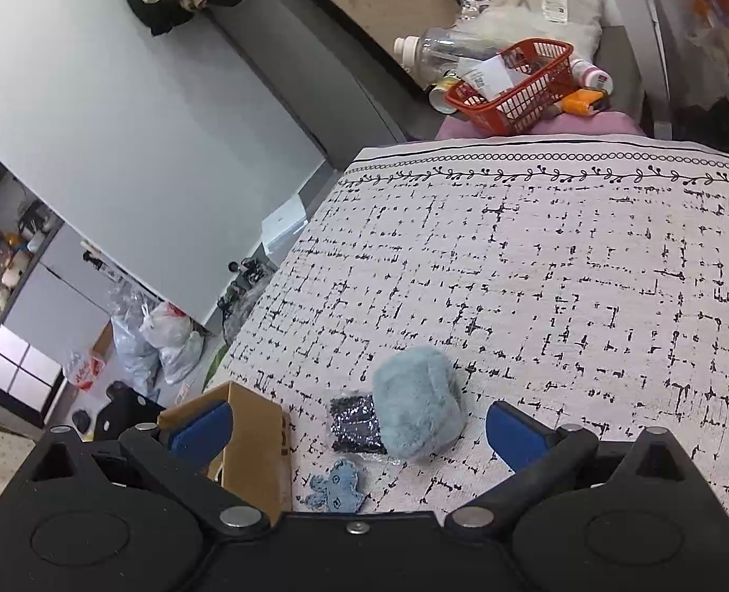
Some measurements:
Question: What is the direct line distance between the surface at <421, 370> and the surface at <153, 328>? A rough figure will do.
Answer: 135 cm

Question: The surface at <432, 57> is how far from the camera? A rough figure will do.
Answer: 63 cm

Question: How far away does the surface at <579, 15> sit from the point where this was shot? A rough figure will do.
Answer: 58 cm

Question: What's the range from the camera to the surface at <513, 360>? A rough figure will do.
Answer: 33 cm

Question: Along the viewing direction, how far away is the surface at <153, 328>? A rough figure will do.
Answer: 135 cm

